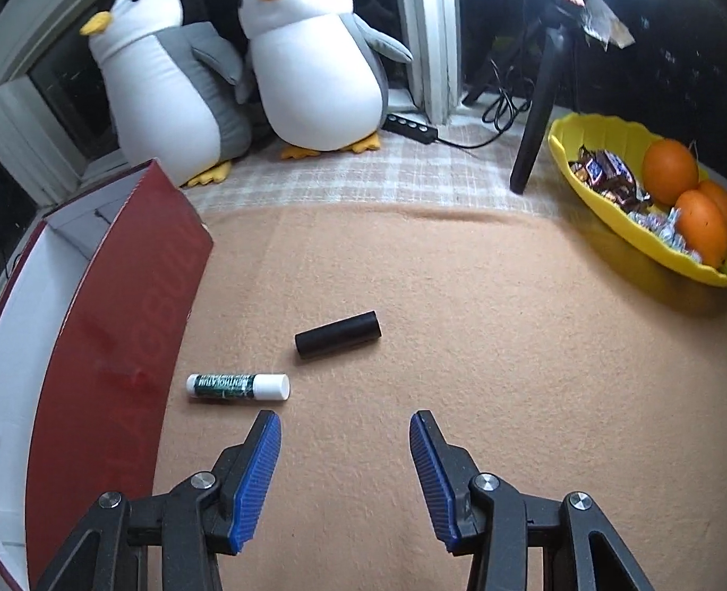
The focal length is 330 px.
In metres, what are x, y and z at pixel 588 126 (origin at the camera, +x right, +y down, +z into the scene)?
(0.235, -0.185, 0.251)

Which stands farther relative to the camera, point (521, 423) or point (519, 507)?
point (521, 423)

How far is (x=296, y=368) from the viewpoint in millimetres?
200

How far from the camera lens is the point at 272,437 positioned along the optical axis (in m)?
0.101

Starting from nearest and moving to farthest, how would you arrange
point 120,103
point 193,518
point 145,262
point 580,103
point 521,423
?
1. point 193,518
2. point 521,423
3. point 145,262
4. point 120,103
5. point 580,103

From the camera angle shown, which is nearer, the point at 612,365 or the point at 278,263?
the point at 612,365

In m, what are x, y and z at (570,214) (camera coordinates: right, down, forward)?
(0.181, -0.075, 0.242)

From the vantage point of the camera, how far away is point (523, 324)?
0.196 metres

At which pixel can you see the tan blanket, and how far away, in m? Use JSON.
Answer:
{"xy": [449, 337], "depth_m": 0.199}

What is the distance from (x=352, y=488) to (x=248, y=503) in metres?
0.106

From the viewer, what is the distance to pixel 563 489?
0.139 meters

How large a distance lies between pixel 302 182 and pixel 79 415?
26.9 cm

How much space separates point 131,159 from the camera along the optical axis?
304 millimetres

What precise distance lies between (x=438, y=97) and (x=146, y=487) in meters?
0.441

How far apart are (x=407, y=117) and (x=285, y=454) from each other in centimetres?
36.2

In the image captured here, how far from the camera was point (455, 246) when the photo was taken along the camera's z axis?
235 mm

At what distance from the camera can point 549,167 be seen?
0.279 m

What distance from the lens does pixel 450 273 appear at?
0.224 meters
